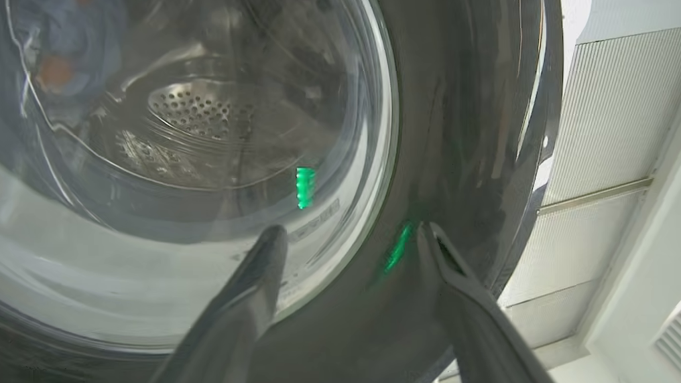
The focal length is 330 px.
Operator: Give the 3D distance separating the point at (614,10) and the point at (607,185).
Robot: ~22.2 in
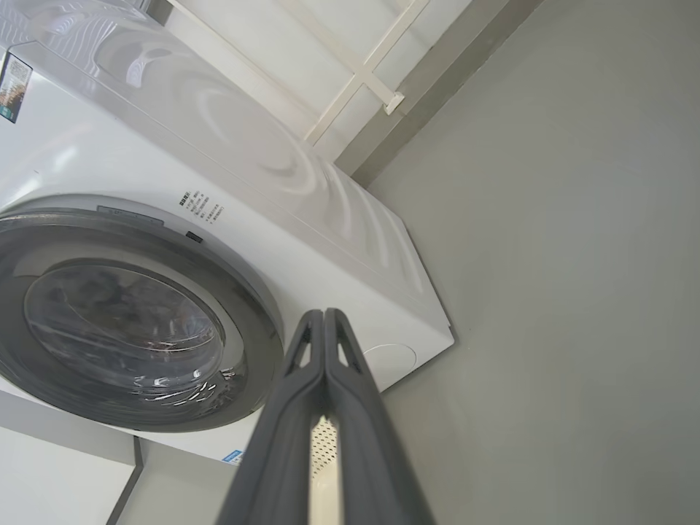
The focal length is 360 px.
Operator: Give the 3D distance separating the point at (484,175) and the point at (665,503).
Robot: ~23.4 in
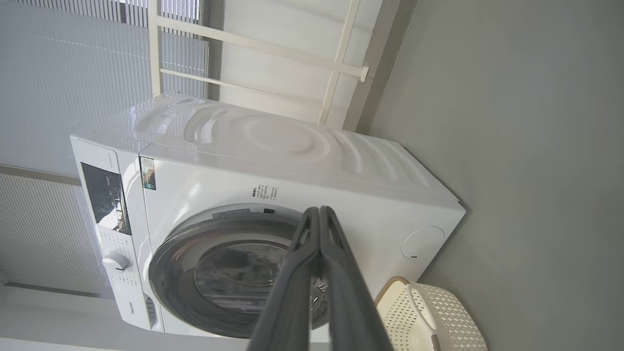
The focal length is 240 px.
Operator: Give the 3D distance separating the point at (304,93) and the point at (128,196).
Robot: ~36.4 in
